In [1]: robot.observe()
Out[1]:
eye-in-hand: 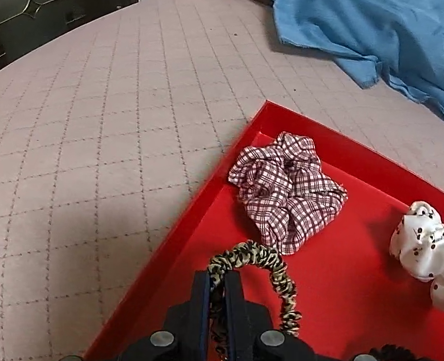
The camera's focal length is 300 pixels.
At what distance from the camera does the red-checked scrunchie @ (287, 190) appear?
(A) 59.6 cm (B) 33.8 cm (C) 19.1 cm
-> C
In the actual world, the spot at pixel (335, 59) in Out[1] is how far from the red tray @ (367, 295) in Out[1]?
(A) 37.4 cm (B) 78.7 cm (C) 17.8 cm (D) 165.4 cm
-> A
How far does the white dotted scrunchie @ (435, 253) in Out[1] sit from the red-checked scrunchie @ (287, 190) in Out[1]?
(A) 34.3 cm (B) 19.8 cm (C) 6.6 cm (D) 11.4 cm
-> D
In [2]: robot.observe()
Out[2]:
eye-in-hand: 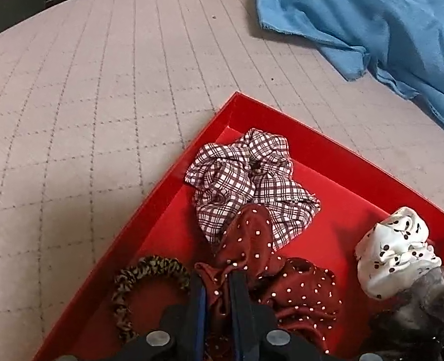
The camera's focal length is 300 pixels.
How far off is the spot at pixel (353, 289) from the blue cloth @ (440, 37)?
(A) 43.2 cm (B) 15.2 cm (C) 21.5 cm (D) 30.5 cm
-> A
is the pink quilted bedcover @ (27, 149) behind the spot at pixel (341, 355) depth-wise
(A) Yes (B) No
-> A
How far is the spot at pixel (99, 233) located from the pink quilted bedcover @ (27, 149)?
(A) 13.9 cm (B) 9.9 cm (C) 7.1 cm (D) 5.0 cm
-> B
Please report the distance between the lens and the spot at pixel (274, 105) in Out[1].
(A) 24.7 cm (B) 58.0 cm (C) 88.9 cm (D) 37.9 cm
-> A
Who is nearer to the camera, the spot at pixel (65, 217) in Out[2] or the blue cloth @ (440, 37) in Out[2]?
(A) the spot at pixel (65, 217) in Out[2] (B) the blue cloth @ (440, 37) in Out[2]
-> A
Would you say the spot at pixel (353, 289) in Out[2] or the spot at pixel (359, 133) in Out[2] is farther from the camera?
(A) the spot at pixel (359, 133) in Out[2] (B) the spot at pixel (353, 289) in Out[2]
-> A
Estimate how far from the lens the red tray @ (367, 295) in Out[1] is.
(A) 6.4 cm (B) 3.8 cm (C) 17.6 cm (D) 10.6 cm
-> C
